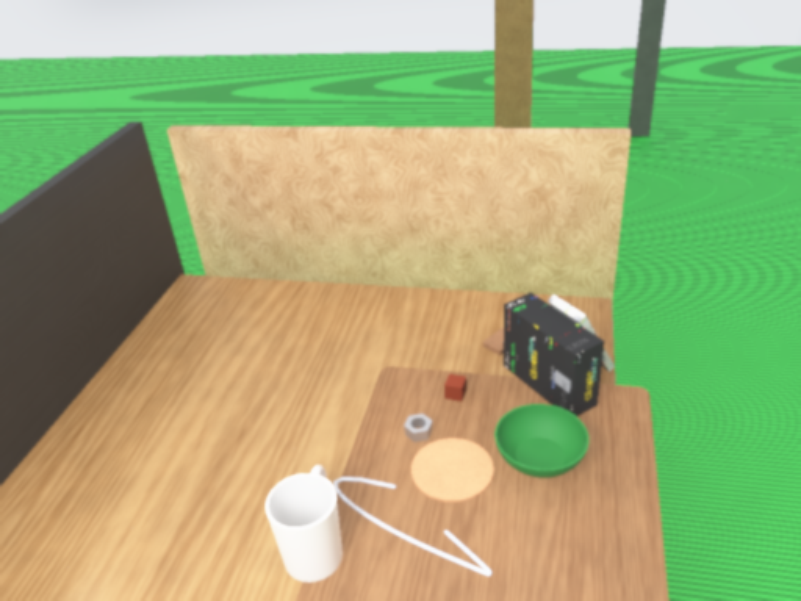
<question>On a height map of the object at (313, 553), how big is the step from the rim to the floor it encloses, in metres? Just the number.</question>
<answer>0.086</answer>
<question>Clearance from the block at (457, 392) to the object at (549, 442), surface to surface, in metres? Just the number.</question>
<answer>0.085</answer>
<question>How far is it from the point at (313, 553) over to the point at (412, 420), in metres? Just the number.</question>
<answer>0.247</answer>
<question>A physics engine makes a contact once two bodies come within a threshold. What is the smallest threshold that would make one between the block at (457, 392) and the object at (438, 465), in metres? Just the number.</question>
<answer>0.074</answer>
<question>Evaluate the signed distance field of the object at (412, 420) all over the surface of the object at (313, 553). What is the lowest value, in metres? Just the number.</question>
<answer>0.140</answer>
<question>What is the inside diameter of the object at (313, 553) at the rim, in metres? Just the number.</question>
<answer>0.069</answer>
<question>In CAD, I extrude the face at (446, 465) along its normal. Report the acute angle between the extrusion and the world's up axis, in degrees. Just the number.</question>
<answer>0</answer>
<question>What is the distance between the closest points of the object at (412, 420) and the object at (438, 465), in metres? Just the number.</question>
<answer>0.010</answer>
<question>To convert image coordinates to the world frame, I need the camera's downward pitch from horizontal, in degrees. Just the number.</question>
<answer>34</answer>
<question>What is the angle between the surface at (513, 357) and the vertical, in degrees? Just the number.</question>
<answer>0</answer>
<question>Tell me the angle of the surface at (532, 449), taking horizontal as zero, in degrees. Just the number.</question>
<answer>0</answer>
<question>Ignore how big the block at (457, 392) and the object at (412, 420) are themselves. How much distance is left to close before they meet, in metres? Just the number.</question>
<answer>0.054</answer>
